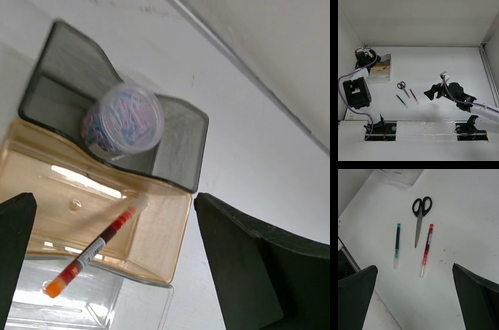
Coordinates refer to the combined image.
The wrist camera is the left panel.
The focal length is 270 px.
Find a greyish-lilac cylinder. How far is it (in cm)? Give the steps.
Position in the image: (123, 127)
Edge pixels: (101, 99), (148, 150)
Span in the image = sqrt((148 - 101)**2 + (150 - 99)**2) = 69 px
Actual span ~ 5.8 cm
Distance = focal length * actual span / span in the image = 270 * 5.8 / 69 = 22.7 cm
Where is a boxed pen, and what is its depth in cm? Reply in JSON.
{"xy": [93, 249], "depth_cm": 19.6}
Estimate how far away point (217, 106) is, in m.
0.360
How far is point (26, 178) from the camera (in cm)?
23.1
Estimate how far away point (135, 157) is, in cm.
29.0
